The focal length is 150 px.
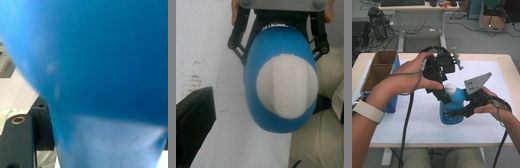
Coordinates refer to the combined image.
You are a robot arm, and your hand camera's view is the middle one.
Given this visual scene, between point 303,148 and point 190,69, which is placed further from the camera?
point 303,148

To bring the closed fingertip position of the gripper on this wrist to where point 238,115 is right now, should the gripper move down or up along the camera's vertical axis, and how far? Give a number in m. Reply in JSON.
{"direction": "down", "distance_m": 0.064}

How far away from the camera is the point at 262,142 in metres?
0.34

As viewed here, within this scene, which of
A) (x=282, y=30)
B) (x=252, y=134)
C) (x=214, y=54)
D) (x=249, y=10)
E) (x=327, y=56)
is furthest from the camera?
(x=327, y=56)

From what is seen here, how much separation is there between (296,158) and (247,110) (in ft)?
0.87

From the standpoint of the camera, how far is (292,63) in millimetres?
75

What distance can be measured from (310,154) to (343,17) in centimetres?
105.9

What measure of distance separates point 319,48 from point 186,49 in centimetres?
32.3

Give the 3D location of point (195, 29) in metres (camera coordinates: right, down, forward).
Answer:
(-0.159, -0.135, 0.375)

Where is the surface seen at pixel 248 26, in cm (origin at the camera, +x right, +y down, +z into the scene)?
(-2.8, -14.1, 37.5)

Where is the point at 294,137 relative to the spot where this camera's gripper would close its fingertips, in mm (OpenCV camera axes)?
(99, 164, 370)

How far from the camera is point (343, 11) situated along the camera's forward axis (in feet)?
3.63

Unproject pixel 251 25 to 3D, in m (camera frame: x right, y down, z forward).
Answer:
(-0.021, -0.144, 0.374)

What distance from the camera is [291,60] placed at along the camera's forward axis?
0.08 meters

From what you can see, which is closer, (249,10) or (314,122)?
(249,10)

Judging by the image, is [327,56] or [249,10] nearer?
[249,10]

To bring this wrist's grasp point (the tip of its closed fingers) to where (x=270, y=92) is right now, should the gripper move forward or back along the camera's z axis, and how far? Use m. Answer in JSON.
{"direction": "back", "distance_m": 0.038}

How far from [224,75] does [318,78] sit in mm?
310

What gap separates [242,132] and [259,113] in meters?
0.27

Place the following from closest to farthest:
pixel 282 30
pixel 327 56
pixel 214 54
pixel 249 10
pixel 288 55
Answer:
pixel 288 55, pixel 282 30, pixel 249 10, pixel 214 54, pixel 327 56

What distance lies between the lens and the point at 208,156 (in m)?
0.34

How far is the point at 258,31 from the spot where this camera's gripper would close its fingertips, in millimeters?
72

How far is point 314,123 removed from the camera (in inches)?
19.24

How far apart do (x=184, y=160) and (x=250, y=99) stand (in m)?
0.05

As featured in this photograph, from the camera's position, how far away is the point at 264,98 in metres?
0.08

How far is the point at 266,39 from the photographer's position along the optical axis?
110mm

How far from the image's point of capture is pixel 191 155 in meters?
0.07
